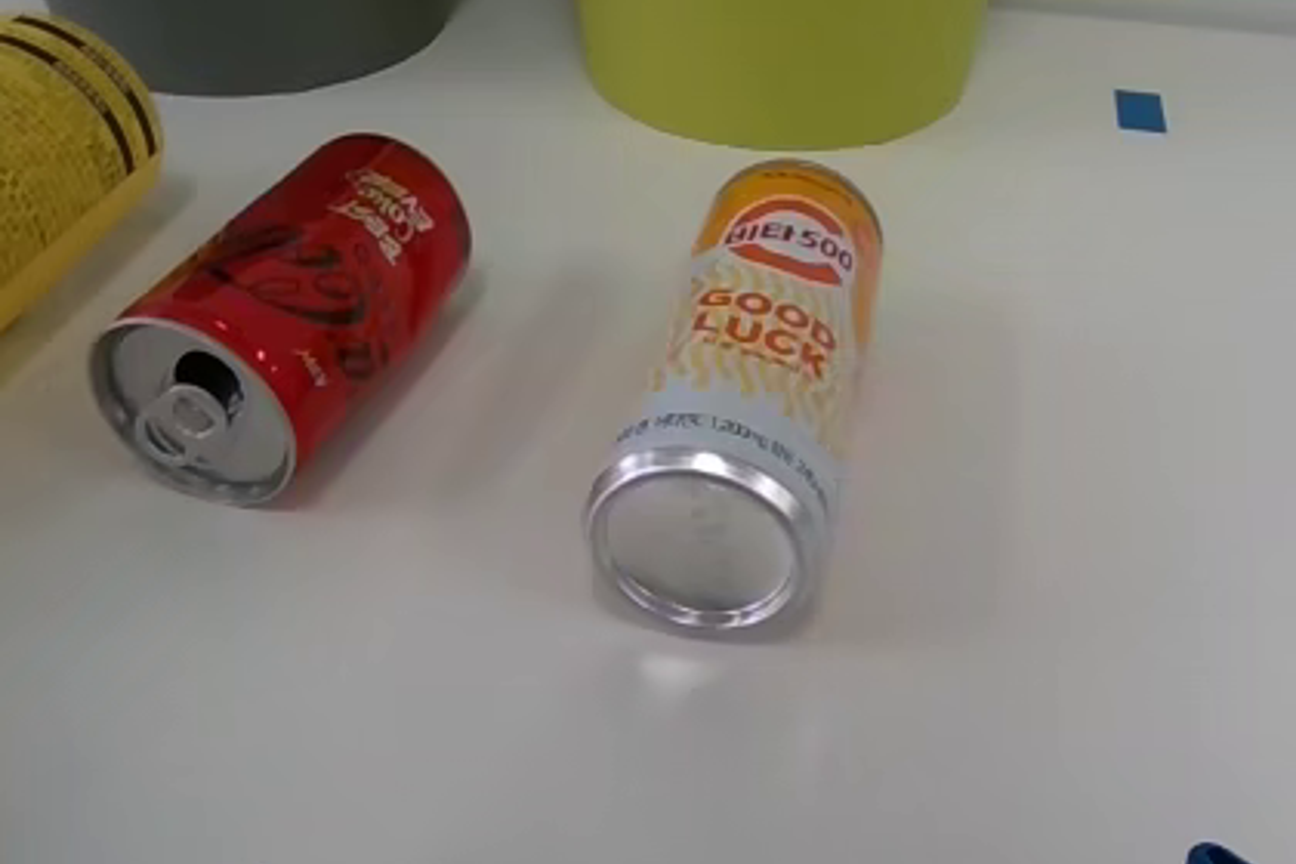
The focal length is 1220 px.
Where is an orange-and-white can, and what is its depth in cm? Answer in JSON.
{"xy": [748, 399], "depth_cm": 25.1}
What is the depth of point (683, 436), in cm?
24.3
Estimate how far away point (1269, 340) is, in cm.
37.1
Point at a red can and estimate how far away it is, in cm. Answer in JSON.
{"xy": [285, 313], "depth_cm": 27.9}
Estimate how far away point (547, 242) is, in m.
0.398
